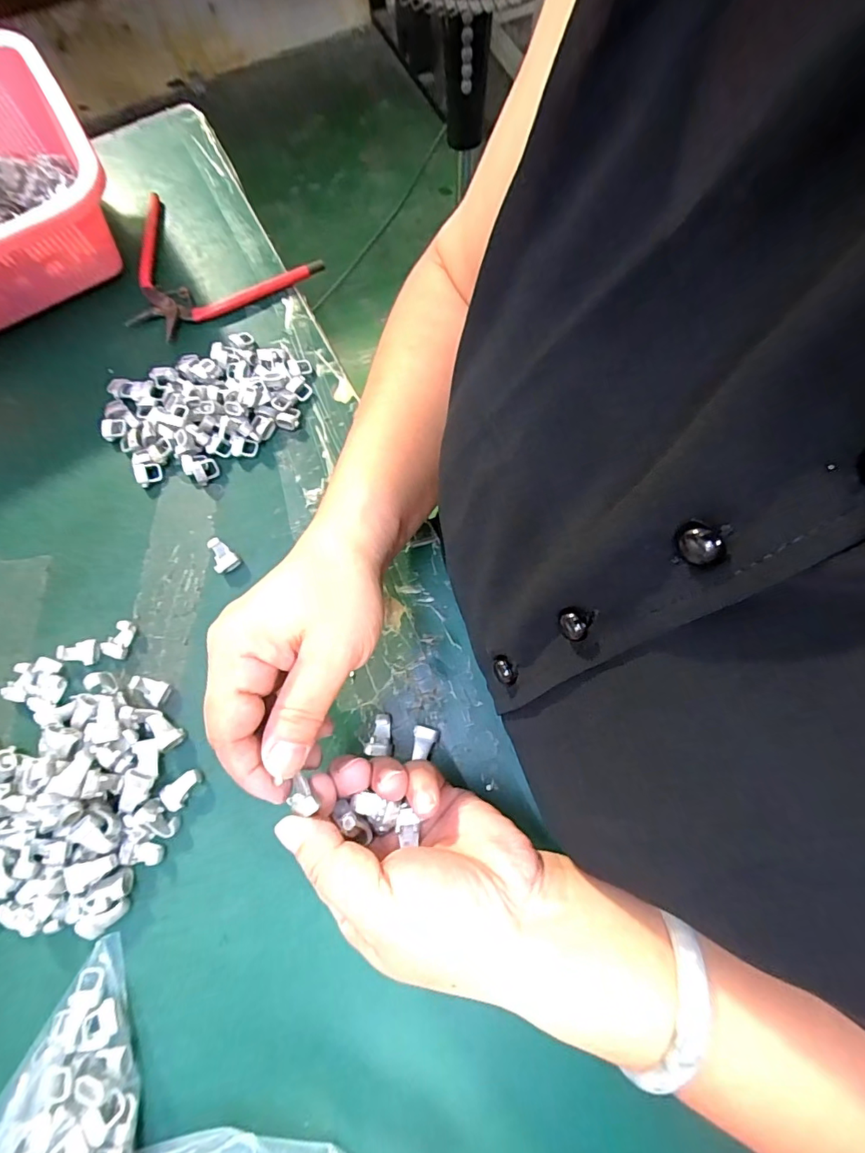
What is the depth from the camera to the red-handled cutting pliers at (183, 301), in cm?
37.4
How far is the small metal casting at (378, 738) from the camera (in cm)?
28.4
